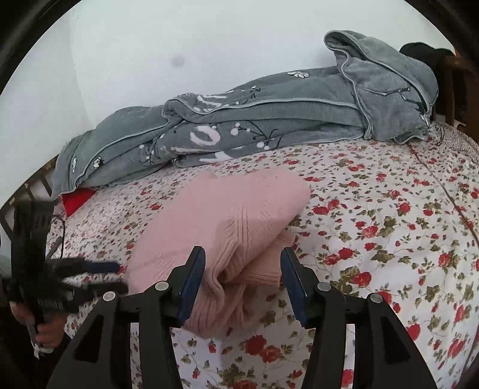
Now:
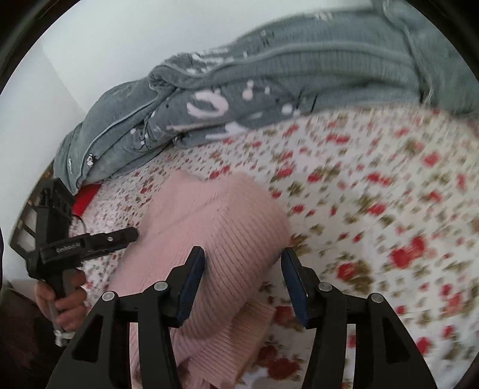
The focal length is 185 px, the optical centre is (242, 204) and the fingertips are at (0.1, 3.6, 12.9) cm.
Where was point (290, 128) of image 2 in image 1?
[260, 157]
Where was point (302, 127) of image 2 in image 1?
[268, 156]
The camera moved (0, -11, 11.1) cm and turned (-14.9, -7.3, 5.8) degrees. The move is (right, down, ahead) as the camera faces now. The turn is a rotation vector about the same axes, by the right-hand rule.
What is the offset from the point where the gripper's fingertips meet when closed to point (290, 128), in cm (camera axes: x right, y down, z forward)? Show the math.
Match in image 1: (260, 157)
Lens distortion: too large to triangulate
Estimated depth ≈ 30.8 cm
Right of the camera ≈ 8.6 cm
Down from the camera ≈ -13.7 cm
From the fingertips = (right, down, depth) − fingertips = (8.6, -13.7, 30.8) − (0.1, 3.6, 12.9) = (8.5, -17.3, 17.9) cm
Between the fingers? no
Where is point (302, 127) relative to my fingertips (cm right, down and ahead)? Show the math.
Match in image 1: (268, 156)
Lens distortion: too large to triangulate
Estimated depth ≈ 29.5 cm
Right of the camera ≈ 10.5 cm
Down from the camera ≈ -13.6 cm
From the fingertips = (right, down, depth) − fingertips = (10.5, -13.6, 29.5) − (0.1, 3.6, 12.9) = (10.4, -17.2, 16.6) cm
Between the fingers? no
